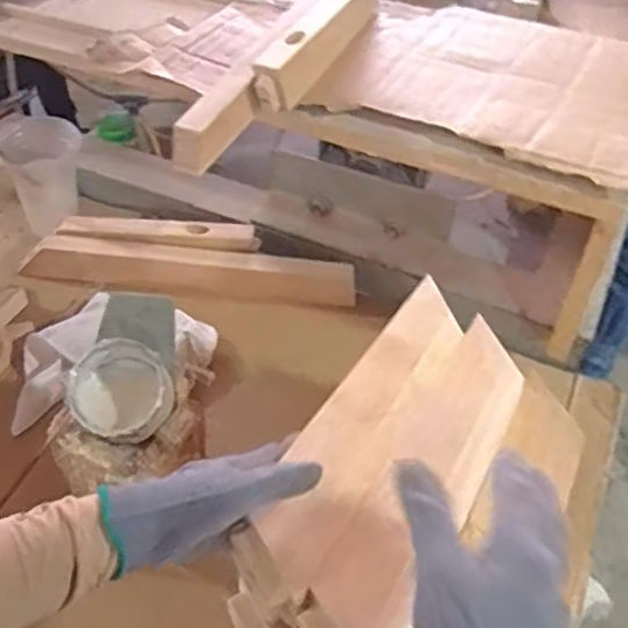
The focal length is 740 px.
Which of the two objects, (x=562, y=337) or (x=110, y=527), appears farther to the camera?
(x=562, y=337)

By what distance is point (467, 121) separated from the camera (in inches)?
30.52

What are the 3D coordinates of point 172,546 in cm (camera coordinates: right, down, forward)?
(-9.3, 14.7, 46.8)

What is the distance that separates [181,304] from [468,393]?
0.466 m

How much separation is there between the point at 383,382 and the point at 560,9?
117.8 cm

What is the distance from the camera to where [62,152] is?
37.28 inches

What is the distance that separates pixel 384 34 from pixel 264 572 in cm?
67.7

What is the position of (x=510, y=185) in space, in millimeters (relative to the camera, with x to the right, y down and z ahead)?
(183, -127, 747)

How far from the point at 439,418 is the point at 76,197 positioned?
2.243 feet

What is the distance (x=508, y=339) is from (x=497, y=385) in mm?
352

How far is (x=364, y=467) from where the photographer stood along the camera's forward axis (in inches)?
21.20

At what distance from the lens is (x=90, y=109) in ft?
7.880

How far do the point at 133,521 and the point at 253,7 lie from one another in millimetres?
756

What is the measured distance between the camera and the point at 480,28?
0.954 meters

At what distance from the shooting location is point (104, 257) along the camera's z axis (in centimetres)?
94.0

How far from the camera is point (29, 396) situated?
0.809 meters

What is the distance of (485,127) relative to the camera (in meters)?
0.771

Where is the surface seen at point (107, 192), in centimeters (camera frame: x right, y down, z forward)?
(-31.3, -18.4, 105.9)

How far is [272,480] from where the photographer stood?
48.6 centimetres
